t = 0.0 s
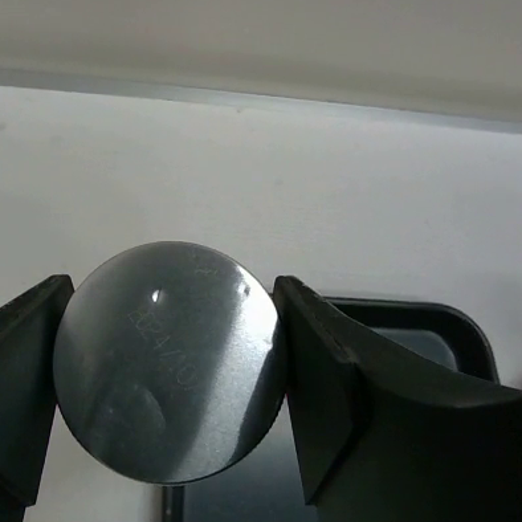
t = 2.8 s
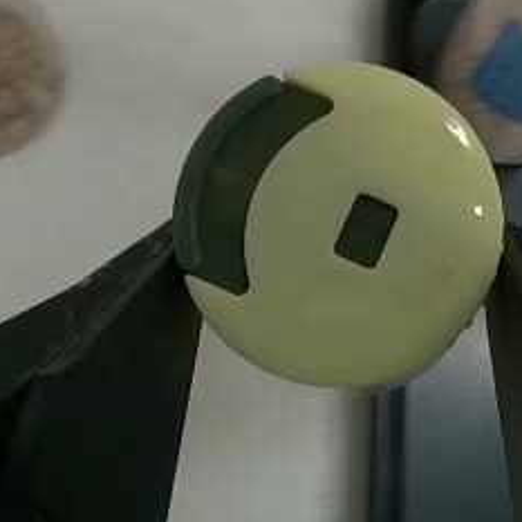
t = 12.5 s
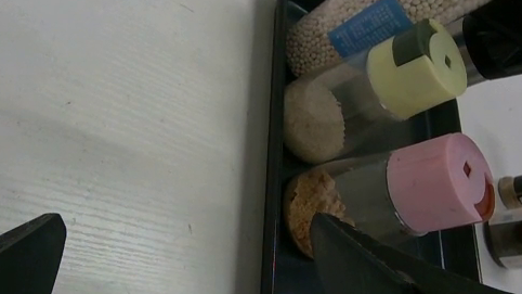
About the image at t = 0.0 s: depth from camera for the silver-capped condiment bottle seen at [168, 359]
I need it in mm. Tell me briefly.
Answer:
121 millimeters, roughly.
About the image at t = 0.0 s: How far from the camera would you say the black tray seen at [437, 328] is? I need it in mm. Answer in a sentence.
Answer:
The depth is 399 millimeters.
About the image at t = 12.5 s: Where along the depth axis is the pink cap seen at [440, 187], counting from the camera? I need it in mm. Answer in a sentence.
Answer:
That's 204 millimeters.
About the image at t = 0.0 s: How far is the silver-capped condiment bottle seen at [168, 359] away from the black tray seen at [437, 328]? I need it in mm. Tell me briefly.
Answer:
Approximately 345 millimeters.
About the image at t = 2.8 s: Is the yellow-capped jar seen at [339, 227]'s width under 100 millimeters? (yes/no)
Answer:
yes
